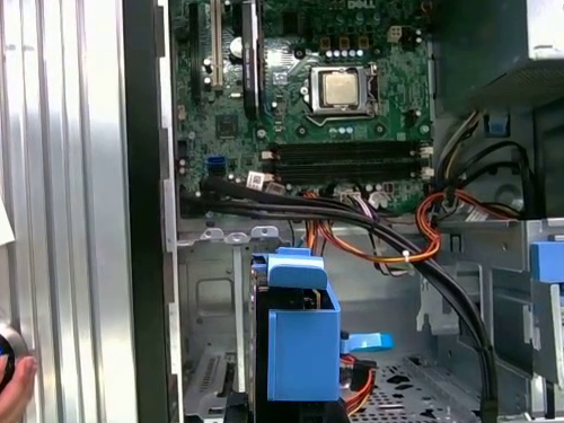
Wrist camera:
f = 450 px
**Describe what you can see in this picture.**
The inside of an open desktop computer case is visible, with a circuit board, bundles of cables, metal framework and blue plastic parts, and part of a person's hand at the left edge.

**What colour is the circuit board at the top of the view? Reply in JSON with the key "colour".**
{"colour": "green"}

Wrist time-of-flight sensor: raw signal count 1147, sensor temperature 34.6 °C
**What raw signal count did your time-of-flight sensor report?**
1147

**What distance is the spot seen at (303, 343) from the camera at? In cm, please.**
~11.8 cm

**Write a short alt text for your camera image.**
Open desktop computer case showing its internal parts

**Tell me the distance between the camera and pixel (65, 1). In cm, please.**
~44.0 cm

